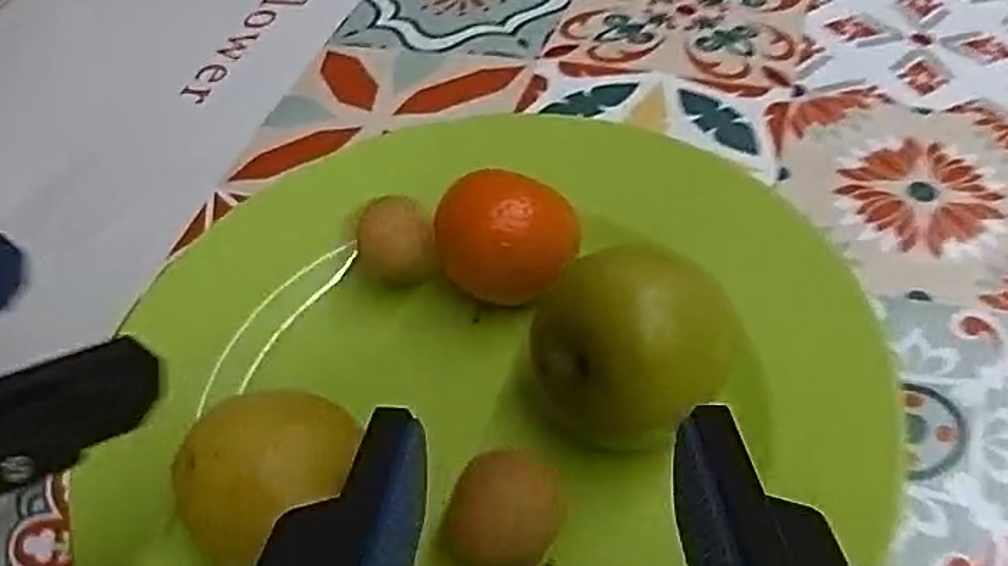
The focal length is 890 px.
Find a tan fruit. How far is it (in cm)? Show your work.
Pixel: (502, 507)
Edges: (451, 494), (558, 529)
Size in pixels = sqrt((558 - 451)^2 + (529 - 494)^2) = 113 px
True size ≈ 2.5 cm
Depth = focal length * true size / size in pixels = 890 * 2.5 / 113 = 19.7 cm
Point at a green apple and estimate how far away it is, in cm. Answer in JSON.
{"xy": [634, 349], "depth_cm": 19.4}
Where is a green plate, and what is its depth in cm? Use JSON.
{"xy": [797, 299], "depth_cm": 23.3}
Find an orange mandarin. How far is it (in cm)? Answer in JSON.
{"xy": [505, 234], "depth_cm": 23.5}
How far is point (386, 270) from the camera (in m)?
0.258
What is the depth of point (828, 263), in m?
0.237
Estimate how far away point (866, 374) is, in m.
0.211
